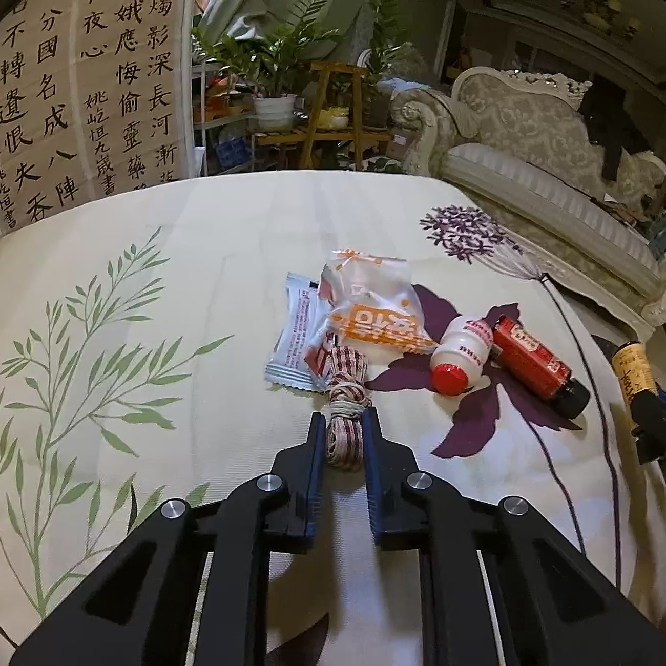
**Question:** Which is at less depth: the counter at pixel column 145, row 287 or the red-labelled dark bottle at pixel column 534, row 359?
**Answer:** The red-labelled dark bottle

**Question:** camera to the silver wrapper at pixel column 296, row 333 distance pls
**Answer:** Roughly 6.0 inches

**Question:** How wide do my fingers need to spread to hold the red cap at pixel column 450, row 379?
**Answer:** Roughly 0.7 inches

